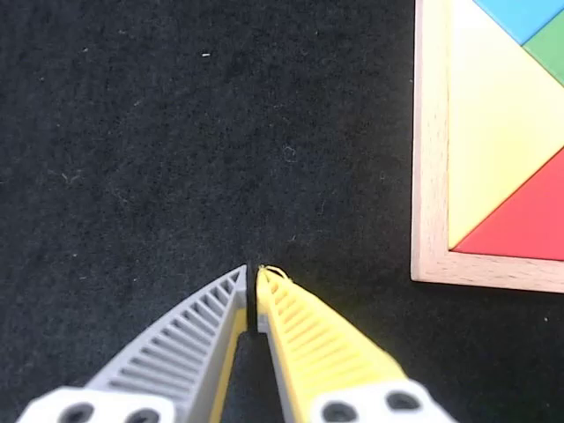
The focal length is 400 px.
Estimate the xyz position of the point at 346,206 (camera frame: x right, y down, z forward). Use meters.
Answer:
(0.026, 0.000, 0.142)

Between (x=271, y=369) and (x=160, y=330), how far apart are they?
0.168 ft

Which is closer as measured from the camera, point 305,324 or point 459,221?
point 305,324

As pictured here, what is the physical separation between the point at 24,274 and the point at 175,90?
0.088 meters

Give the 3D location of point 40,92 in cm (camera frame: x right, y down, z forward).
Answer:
(-9.0, -4.4, 15.6)

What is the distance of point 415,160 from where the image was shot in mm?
141

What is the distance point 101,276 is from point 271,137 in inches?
3.12

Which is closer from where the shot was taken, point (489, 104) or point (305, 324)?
point (305, 324)

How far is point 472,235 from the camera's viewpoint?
5.33 inches

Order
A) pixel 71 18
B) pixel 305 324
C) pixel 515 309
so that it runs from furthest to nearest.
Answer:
1. pixel 71 18
2. pixel 515 309
3. pixel 305 324

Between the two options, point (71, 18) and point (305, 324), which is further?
point (71, 18)

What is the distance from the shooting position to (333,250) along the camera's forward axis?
141 millimetres

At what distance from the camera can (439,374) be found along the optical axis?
5.28 inches

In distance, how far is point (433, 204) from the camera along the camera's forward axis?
0.447ft

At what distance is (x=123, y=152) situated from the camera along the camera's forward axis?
0.495 ft

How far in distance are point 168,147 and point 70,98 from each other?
0.044 meters

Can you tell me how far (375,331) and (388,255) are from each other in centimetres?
2.6

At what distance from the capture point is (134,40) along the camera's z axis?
0.155 meters

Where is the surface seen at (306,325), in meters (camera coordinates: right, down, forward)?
(0.009, 0.030, 0.102)

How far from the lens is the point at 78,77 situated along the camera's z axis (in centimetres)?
15.5

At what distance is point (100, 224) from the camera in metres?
0.147

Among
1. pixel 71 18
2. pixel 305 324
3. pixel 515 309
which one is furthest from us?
pixel 71 18

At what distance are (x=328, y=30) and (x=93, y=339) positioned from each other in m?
0.141
